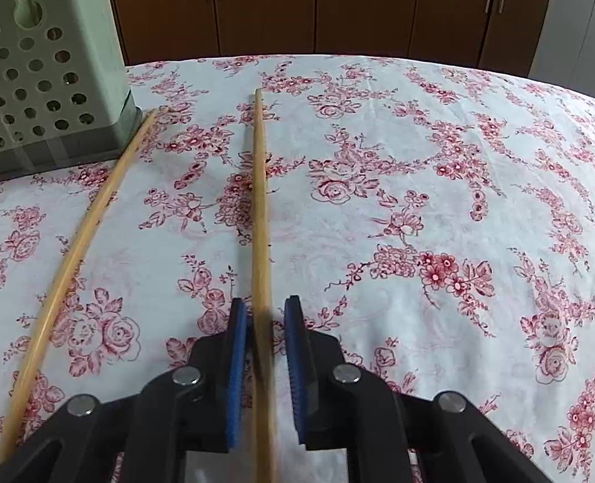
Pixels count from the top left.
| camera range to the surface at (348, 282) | 141 mm. |
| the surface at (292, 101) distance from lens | 228 mm. |
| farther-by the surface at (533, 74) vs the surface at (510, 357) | 1176 mm. |
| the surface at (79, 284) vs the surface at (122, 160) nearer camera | The surface at (79, 284). |
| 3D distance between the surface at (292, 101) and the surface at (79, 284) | 180 mm. |
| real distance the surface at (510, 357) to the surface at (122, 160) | 220 mm. |
